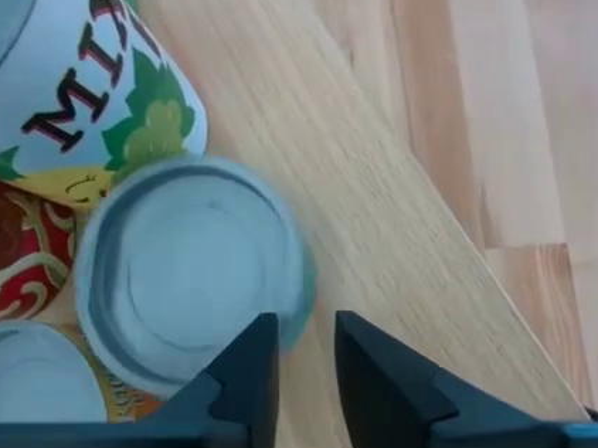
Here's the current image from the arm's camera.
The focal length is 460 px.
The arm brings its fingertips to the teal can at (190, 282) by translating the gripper 3 centimetres to the left, 1 centimetre up and 2 centimetres forward.
